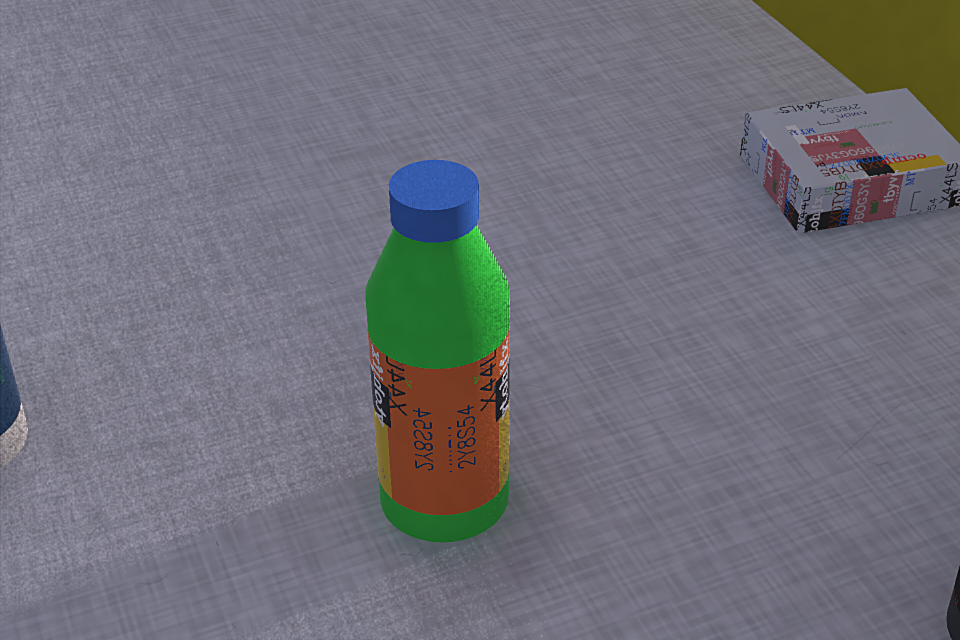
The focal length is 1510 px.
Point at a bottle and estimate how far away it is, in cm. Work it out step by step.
Location: (439, 359)
Opposite edges: (369, 351), (509, 351)
Apparent size = 509 - 369 = 140 px
Physical size: about 4.9 cm
Distance = focal length * physical size / apparent size = 1510 * 4.9 / 140 = 52.9 cm
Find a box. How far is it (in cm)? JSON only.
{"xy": [852, 159], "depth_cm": 73.1}
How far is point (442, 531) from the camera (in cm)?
57.2
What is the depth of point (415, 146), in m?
0.793
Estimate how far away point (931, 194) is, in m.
0.735
